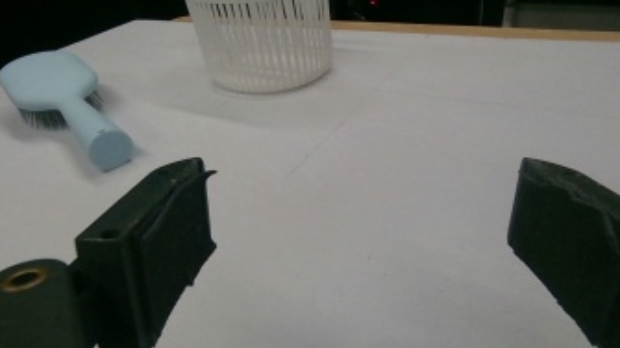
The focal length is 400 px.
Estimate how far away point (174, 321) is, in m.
0.176
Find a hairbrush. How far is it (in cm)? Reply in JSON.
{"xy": [65, 100], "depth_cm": 33.0}
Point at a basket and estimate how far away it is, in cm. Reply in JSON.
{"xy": [263, 26], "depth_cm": 32.2}
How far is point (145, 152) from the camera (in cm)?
30.4
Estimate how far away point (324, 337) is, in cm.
16.2
